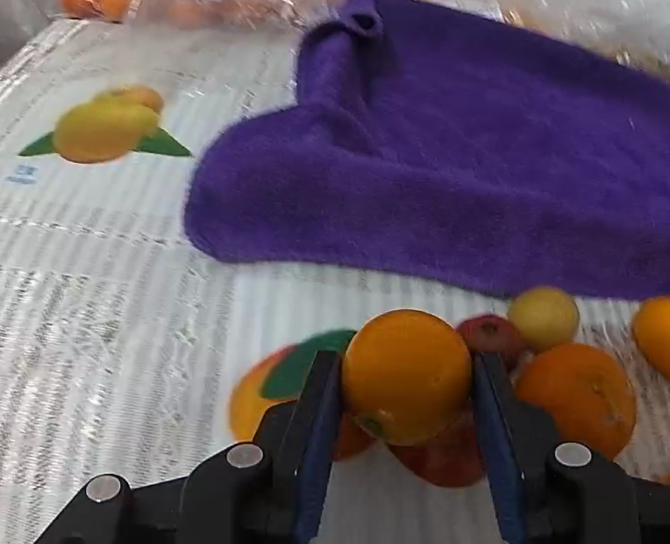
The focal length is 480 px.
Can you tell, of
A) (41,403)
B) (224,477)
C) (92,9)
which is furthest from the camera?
(92,9)

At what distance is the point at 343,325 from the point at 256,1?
0.23m

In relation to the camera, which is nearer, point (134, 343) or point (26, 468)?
point (26, 468)

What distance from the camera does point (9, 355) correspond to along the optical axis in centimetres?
12.9

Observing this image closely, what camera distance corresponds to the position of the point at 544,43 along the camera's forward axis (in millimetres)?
291

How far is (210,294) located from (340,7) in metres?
0.20

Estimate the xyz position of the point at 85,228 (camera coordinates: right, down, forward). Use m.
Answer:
(-0.097, -0.015, 0.167)

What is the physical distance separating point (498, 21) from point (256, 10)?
0.549 ft

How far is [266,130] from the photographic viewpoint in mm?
162

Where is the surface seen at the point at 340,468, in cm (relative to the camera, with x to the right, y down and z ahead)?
(0.0, 5.5, 12.6)

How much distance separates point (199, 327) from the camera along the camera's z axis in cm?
15.0

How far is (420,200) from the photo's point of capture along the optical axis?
15.7 cm

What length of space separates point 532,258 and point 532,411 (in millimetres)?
89

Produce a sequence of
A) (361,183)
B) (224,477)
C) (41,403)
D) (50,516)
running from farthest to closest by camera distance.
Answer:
(361,183), (41,403), (50,516), (224,477)

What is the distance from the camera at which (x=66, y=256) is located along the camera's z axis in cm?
15.8

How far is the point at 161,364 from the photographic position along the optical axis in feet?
0.46

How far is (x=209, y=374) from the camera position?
0.14 m

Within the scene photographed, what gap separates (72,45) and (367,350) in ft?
0.96

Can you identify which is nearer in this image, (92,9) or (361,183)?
(361,183)

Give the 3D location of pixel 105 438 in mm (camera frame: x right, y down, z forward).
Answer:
(-67, 48, 120)

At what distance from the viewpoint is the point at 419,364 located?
0.343 feet

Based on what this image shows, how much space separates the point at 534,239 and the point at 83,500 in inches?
6.12

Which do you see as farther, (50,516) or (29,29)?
(29,29)
